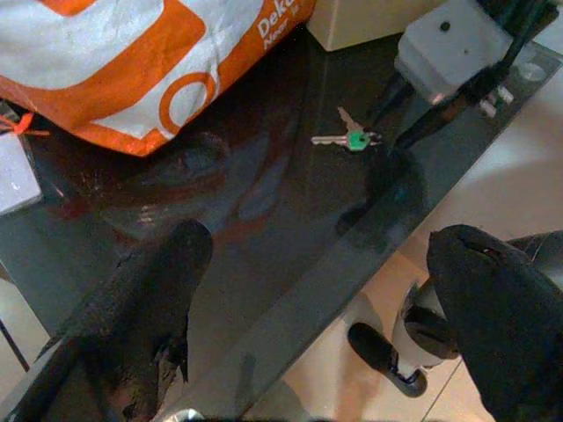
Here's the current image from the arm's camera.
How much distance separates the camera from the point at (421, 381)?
28.9 in

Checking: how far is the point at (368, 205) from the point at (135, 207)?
7.0 in

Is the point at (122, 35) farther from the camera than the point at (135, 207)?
No

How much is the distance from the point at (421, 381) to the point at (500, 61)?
27.7 in

